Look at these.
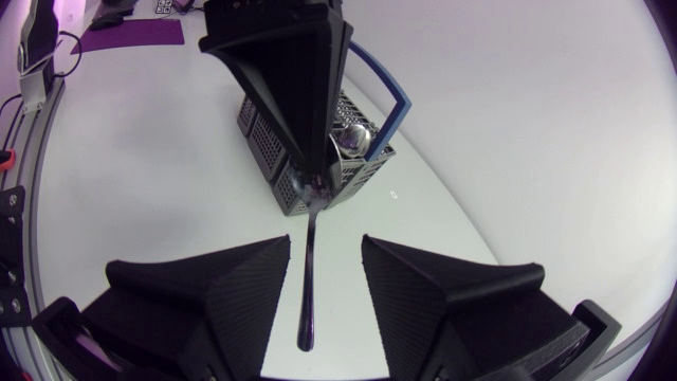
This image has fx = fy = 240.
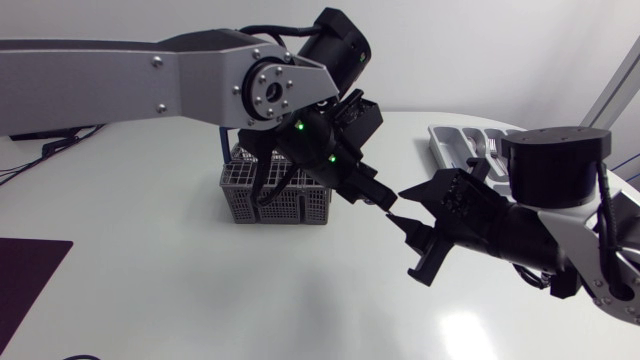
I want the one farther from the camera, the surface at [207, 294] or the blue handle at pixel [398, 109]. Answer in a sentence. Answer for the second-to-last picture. That's the blue handle at pixel [398, 109].
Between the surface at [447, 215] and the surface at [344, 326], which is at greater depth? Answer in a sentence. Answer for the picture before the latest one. The surface at [447, 215] lies farther out.
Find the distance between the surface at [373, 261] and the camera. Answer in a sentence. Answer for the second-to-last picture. The surface at [373, 261] sits about 108 millimetres away.
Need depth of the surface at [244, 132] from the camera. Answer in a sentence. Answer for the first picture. That's 385 millimetres.
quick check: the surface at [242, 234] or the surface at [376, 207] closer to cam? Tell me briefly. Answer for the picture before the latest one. Closer: the surface at [242, 234]
